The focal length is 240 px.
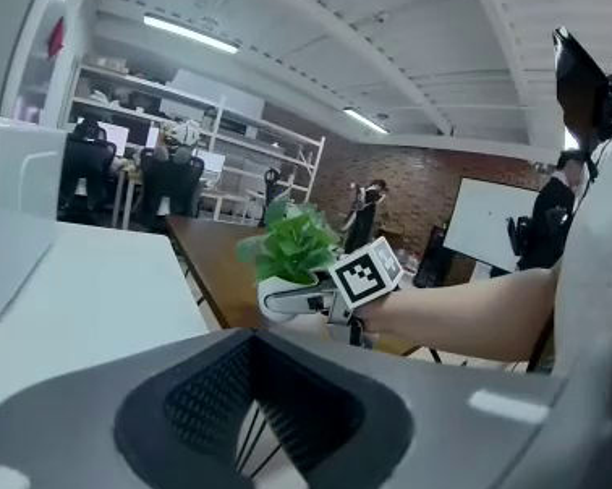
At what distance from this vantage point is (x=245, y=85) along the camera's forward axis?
3.445 m

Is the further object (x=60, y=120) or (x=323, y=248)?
(x=60, y=120)

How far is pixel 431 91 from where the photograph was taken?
3.129 m

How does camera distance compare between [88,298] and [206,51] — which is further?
[206,51]

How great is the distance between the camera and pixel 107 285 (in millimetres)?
357

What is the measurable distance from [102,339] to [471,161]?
4.997 m

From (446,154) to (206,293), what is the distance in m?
4.869

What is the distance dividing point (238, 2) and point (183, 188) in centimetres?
230.8

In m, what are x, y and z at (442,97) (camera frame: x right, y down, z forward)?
(2.150, -2.084, 3.206)

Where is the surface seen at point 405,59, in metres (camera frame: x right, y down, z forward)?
(1.353, -2.221, 2.551)

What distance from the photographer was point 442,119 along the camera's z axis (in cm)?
380.4

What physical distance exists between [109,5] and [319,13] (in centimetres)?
272.6

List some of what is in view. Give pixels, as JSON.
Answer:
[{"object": "plant", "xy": [292, 246]}]

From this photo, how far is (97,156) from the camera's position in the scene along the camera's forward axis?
1497 millimetres

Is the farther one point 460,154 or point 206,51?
point 460,154

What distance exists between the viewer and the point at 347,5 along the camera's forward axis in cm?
181.9

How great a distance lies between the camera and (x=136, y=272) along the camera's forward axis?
0.442 m

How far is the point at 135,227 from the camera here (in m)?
2.004
